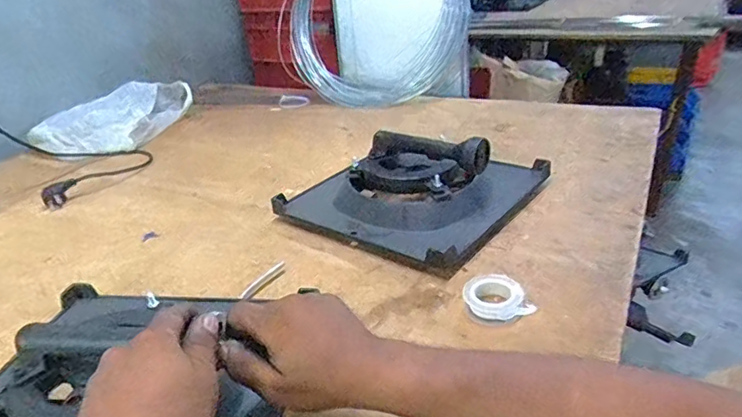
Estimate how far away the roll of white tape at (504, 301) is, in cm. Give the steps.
Opposite edges: (466, 306), (536, 306)
Physical span ≈ 7.3 cm
Span in the image = 536 - 466 = 70 px
Focal length ≈ 510 px
Distance from the camera = focal length × physical span / span in the image = 510 × 7.3 / 70 = 53.2 cm
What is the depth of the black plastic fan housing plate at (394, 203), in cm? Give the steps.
Opposite edges: (271, 205), (549, 162)
Physical span ≈ 40.3 cm
Span in the image = √((549 - 271)² + (205 - 162)²) = 281 px
Distance from the camera = focal length × physical span / span in the image = 510 × 40.3 / 281 = 73.1 cm
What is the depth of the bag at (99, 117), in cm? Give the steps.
Opposite edges: (37, 146), (186, 83)
Physical span ≈ 37.1 cm
Span in the image = √((186 - 37)² + (146 - 83)²) = 162 px
Distance from the camera = focal length × physical span / span in the image = 510 × 37.1 / 162 = 116.8 cm
